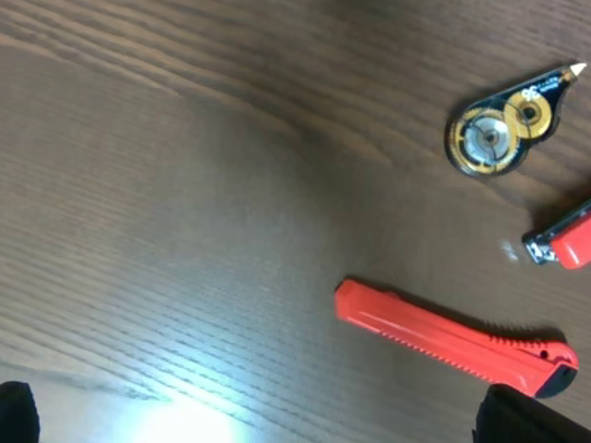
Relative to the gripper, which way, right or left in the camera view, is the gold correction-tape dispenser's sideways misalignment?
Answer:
right
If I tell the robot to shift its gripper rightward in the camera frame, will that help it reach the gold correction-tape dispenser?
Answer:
yes
